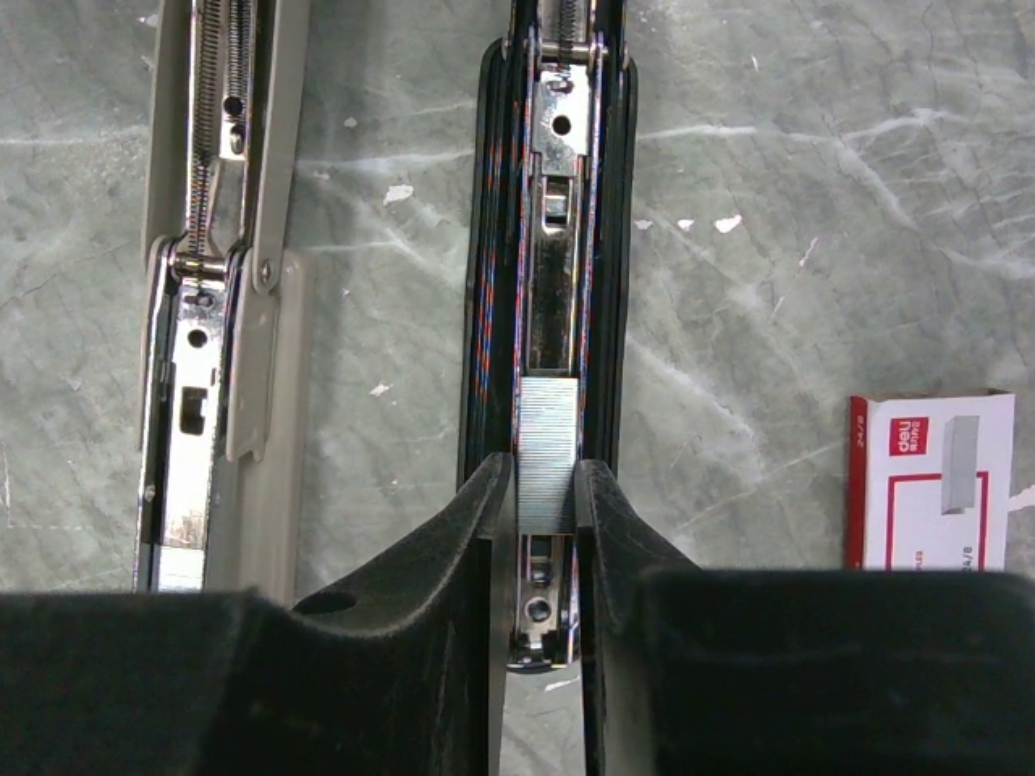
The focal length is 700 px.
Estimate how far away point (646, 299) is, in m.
0.18
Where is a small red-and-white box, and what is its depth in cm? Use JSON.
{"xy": [929, 443], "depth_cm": 17.7}
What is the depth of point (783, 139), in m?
0.18
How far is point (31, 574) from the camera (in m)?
0.18
